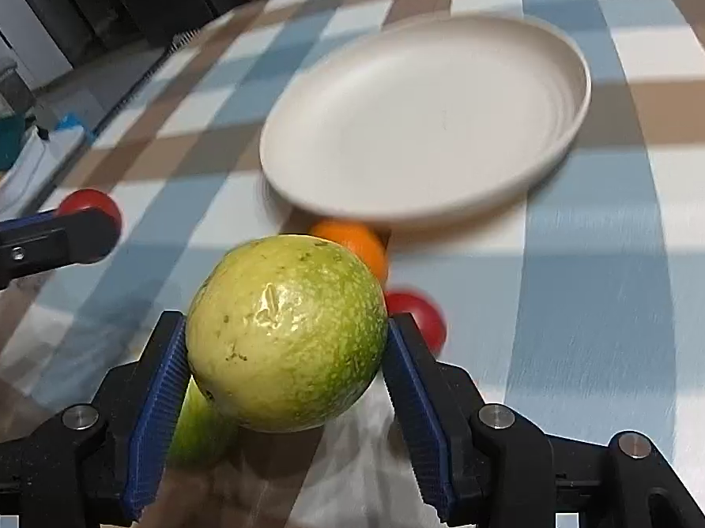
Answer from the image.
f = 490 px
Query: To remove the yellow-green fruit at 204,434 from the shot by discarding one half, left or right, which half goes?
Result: left
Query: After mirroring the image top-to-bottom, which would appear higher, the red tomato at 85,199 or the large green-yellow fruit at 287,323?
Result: the large green-yellow fruit
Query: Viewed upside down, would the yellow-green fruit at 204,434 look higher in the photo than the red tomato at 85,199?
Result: yes
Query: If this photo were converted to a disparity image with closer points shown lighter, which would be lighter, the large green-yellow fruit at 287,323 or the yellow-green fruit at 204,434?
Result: the large green-yellow fruit
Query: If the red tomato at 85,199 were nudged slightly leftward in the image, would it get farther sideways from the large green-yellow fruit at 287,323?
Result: yes
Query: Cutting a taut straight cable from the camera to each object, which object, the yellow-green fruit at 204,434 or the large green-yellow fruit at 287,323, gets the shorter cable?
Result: the large green-yellow fruit
